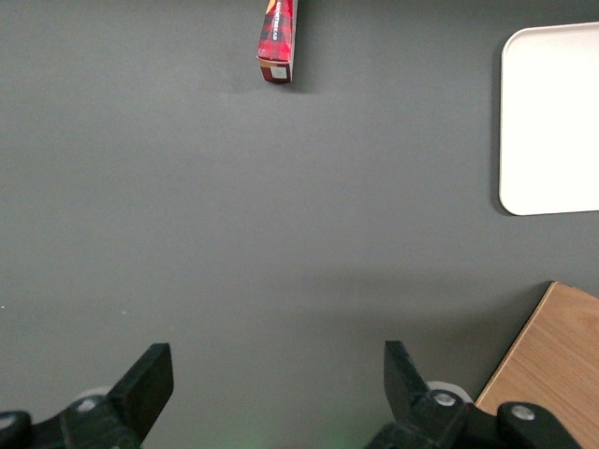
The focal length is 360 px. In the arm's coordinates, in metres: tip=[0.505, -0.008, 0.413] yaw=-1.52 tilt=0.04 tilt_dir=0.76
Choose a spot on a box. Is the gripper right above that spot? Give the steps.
Box: pixel (277, 37)
Where the gripper would land: (299, 228)
Offset right in the picture ≈ -0.021 m
Offset up in the picture ≈ 0.240 m
Picture right, in the arm's axes = (cos(yaw), sin(yaw)) = (cos(-1.52), sin(-1.52)) = (0.051, -0.999)
Picture up, in the arm's axes = (-sin(yaw), cos(yaw)) = (0.999, 0.051)
Move = offset right × picture right + offset up × picture up = -0.021 × (0.051, -0.999) + 0.240 × (0.999, 0.051) = (0.239, 0.033) m
Goal = tip + move = (0.505, -0.008) + (0.239, 0.033) = (0.744, 0.025) m
Length of the move = √(0.239² + 0.033²) = 0.241 m
Lined up (within 0.02 m)? 0.241 ≥ 0.02, so no
